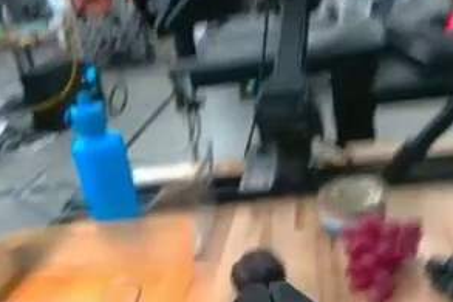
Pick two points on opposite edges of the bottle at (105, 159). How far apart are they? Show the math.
Actual size: about 7.0 cm
Opposite edges: (76, 166), (126, 154)
Size in pixels = sqrt((126 - 76)^2 + (166 - 154)^2) = 51 px
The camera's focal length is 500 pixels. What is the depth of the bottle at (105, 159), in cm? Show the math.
Distance = focal length * actual size / size in pixels = 500 * 7.0 / 51 = 68.6 cm
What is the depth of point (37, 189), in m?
3.557
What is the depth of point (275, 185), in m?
0.754
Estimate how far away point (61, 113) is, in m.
5.013
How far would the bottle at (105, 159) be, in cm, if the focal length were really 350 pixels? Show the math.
Distance = focal length * actual size / size in pixels = 350 * 7.0 / 51 = 48.0 cm
